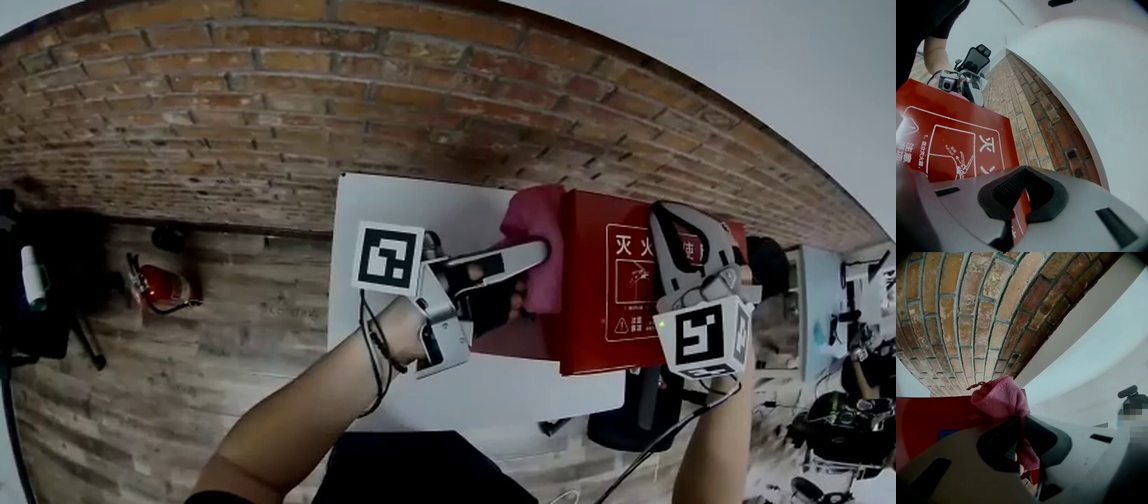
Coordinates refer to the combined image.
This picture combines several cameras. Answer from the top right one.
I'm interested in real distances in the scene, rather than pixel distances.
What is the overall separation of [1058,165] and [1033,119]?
0.255 m

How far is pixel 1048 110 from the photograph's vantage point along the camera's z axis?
1.189 feet

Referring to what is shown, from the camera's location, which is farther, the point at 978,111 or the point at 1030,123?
the point at 1030,123

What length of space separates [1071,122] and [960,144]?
0.351m

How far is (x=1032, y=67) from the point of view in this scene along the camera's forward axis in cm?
36.8

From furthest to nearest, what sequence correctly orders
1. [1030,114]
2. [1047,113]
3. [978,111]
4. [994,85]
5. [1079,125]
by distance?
1. [994,85]
2. [1030,114]
3. [1047,113]
4. [1079,125]
5. [978,111]

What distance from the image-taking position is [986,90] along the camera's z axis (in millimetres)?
1099

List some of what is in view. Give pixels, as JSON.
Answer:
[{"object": "red printed panel", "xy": [954, 143]}]

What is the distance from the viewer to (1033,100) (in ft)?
1.459

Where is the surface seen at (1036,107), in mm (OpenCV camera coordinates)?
(79, -103, 414)

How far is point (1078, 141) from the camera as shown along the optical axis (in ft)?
0.792

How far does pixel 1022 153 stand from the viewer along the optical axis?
372mm

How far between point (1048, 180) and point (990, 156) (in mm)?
74

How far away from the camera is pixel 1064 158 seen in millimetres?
251

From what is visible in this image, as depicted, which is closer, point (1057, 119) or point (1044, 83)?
point (1057, 119)

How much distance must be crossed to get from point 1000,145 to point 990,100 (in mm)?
872

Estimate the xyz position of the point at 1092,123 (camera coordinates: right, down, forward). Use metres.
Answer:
(0.156, -0.008, 0.128)

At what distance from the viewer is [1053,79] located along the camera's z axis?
22.8 cm
